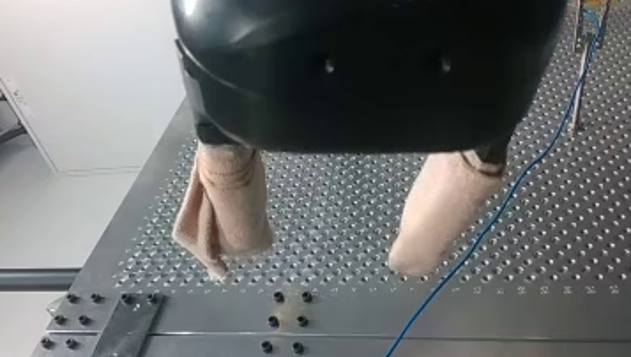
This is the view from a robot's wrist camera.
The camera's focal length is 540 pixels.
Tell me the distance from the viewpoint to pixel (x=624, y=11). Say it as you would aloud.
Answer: Three feet
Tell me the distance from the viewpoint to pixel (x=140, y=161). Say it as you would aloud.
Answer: Seven feet
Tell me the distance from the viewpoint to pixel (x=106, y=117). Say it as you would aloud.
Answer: Six feet
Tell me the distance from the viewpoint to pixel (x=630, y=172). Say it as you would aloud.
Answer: Two feet
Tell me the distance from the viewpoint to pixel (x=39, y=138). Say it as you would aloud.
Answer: Seven feet
